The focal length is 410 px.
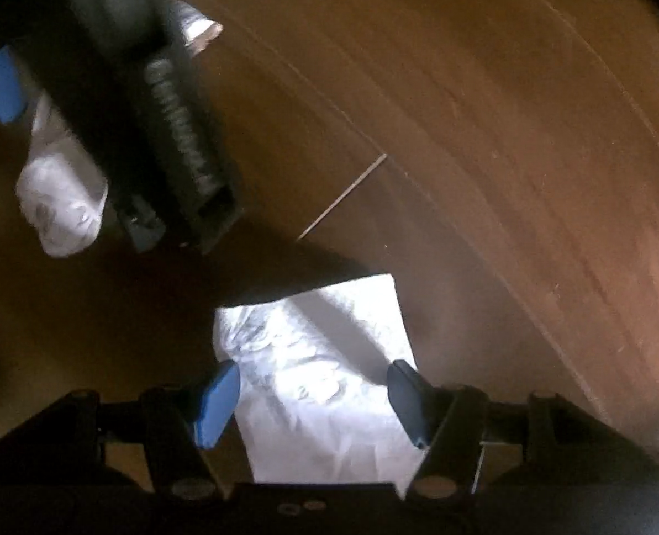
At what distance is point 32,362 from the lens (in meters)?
0.192

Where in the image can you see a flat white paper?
(325, 384)

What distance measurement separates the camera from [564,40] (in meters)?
0.184

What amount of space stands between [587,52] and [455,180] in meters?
0.126

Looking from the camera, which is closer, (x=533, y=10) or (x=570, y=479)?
(x=570, y=479)

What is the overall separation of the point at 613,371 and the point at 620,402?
0.077 ft

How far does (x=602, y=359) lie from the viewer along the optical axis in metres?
0.193

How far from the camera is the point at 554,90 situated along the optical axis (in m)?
0.186

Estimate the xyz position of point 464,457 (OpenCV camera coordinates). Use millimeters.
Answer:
(24, 34, 65)

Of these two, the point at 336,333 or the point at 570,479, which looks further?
the point at 336,333

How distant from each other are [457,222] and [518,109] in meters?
0.072

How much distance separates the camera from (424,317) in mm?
193

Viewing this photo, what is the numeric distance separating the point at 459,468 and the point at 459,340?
0.139 metres

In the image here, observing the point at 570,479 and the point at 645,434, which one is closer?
the point at 570,479

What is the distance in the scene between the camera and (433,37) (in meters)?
0.186

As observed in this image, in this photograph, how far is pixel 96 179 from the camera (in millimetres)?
155

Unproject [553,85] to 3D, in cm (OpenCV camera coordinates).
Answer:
(12.4, -10.1, 18.6)

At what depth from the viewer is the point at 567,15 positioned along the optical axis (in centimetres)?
18.2
